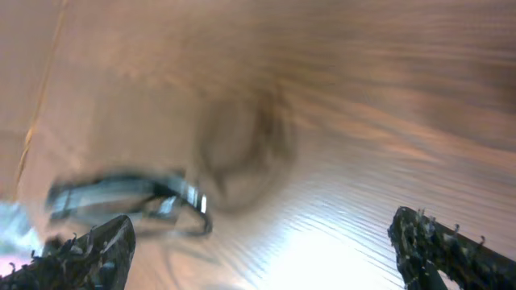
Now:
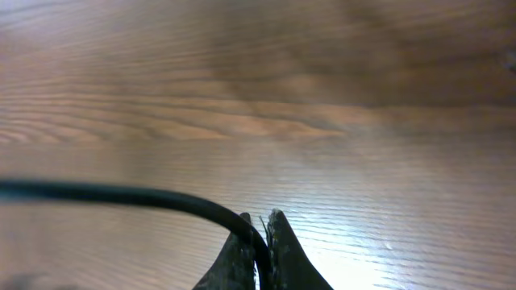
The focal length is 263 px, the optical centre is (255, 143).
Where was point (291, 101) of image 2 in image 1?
[395, 113]
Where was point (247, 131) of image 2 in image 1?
[340, 130]
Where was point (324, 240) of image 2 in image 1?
[385, 256]
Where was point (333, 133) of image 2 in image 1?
[431, 159]
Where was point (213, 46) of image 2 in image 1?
[329, 36]
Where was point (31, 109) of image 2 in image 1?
[146, 52]
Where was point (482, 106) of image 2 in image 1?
out of view
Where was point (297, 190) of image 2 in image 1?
[373, 201]
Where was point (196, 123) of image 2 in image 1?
[290, 107]
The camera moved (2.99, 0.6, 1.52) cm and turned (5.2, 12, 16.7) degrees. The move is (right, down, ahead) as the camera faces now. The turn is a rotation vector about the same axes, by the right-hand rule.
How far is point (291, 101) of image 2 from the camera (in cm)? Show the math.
Match in image 1: (395, 113)
Lens distortion: small
Without the rotation = (395, 113) rotated by (-5.2, -12, -16.7) degrees = (321, 110)
Shift in x = 321 − 291 = 30 px
Pixels from centre = 321 − 255 = 66 px
Depth = (focal length × move right − pixels from centre × move ahead) / shift = (263 × 2.99 − 66 × 1.52) / 30 = (786.37 − 100.32) / 30 = 686.05 / 30 = 22.9 cm
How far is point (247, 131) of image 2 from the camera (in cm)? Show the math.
Match in image 1: (340, 130)
Lens distortion: small
Without the rotation = (340, 130) rotated by (-5.2, -12, -16.7) degrees = (279, 139)
Shift in x = 279 − 247 = 32 px
Pixels from centre = 279 − 255 = 24 px
Depth = (focal length × move right − pixels from centre × move ahead) / shift = (263 × 2.99 − 24 × 1.52) / 32 = (786.37 − 36.48) / 32 = 749.89 / 32 = 23.4 cm
